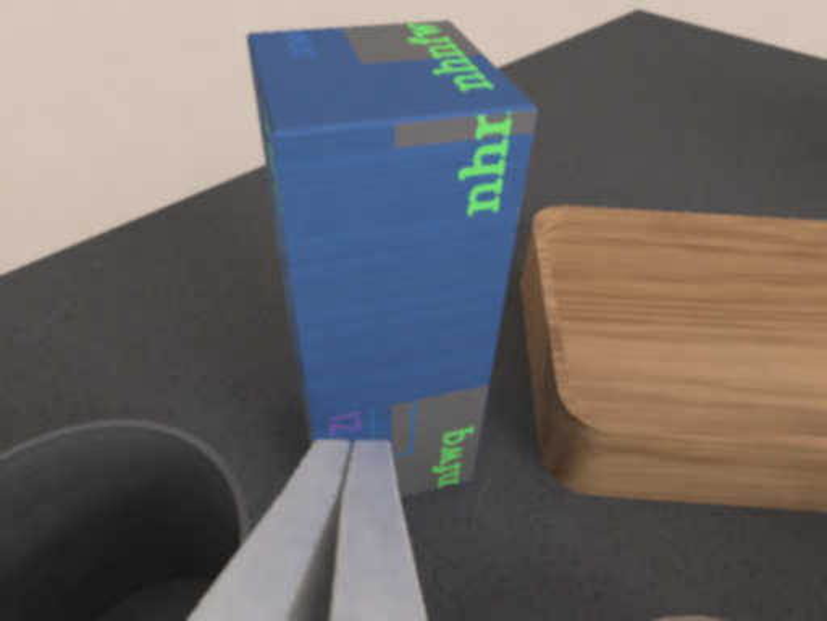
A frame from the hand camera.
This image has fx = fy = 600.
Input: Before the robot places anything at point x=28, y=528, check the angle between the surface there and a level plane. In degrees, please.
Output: about 89 deg
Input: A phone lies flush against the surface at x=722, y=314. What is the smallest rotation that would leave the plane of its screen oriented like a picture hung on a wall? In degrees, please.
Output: about 90 deg
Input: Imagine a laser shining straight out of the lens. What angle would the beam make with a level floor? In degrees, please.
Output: about 43 deg
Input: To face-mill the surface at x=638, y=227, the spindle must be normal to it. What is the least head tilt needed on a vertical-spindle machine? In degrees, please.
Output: about 90 deg
